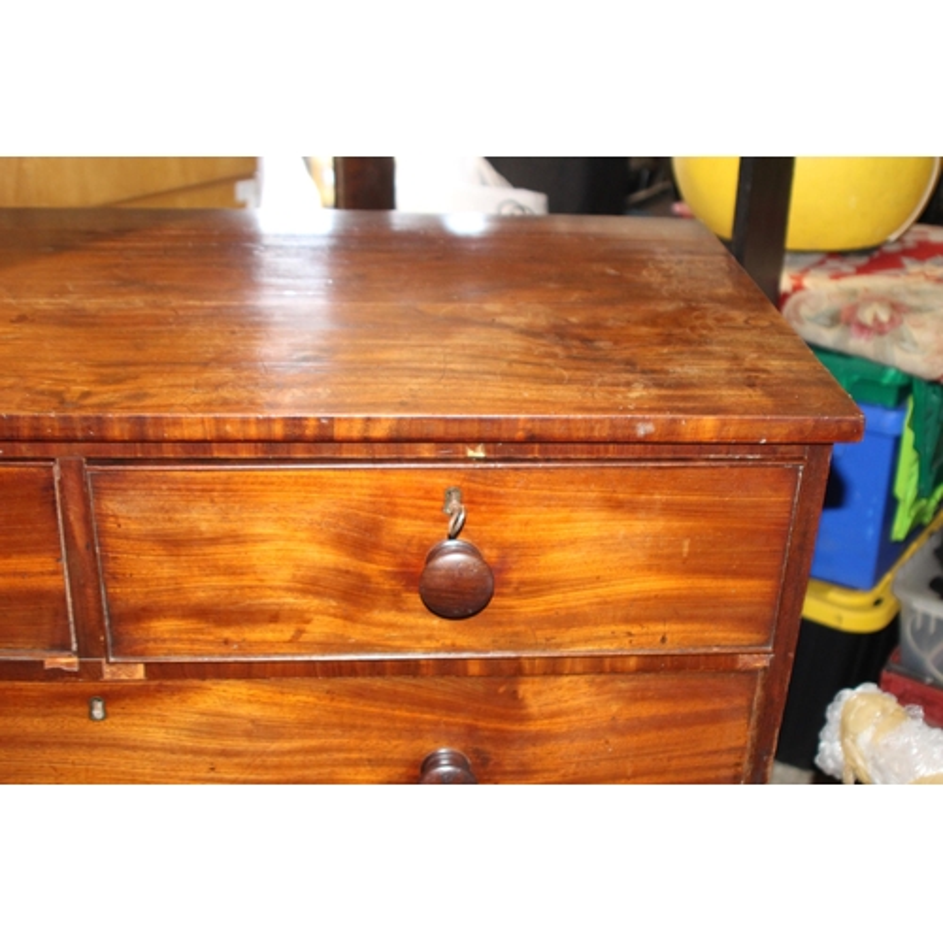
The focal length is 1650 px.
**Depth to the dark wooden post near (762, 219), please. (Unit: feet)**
6.8 feet

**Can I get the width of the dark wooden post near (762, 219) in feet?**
0.2 feet

